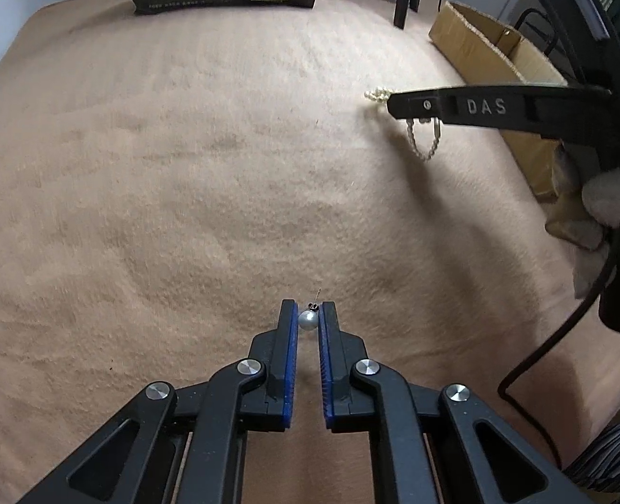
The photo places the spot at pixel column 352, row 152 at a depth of 0.18 m.
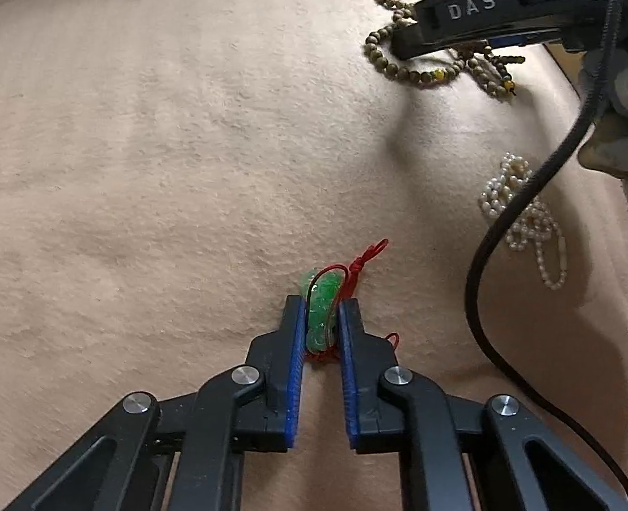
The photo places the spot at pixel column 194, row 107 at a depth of 0.14 m.
